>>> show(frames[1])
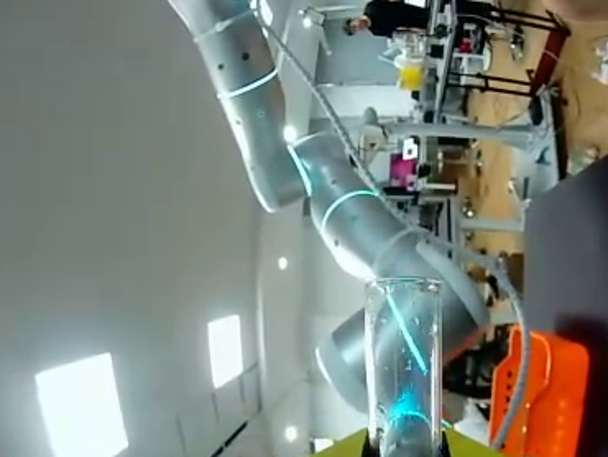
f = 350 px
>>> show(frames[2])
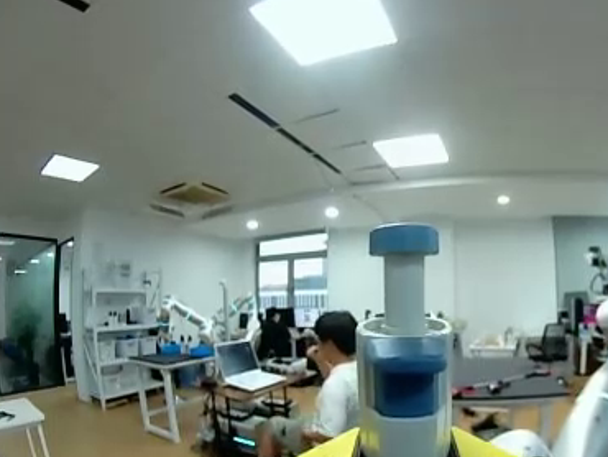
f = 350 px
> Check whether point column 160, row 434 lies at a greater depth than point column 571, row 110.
yes
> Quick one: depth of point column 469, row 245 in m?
4.7
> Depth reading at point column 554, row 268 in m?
4.1
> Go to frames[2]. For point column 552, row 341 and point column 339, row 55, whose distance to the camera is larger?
point column 552, row 341
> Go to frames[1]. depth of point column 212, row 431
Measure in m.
2.7
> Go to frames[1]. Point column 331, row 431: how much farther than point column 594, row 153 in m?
3.7
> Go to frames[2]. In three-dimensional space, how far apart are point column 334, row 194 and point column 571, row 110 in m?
2.8
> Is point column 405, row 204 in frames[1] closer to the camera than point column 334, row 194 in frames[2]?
no
